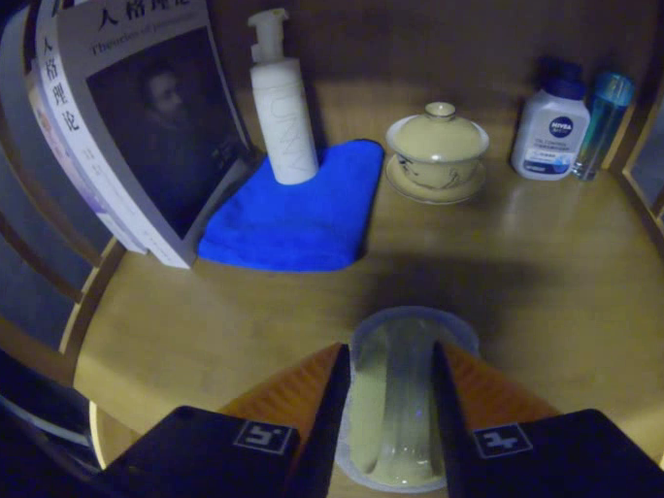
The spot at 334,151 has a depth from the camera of 30 centimeters.
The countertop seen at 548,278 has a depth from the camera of 18 centimeters.
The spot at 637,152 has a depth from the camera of 18 centimeters.
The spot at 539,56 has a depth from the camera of 17 centimeters.
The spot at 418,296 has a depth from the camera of 20 centimeters.
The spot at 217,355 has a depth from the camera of 20 centimeters.
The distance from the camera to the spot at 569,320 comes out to 16 centimeters.
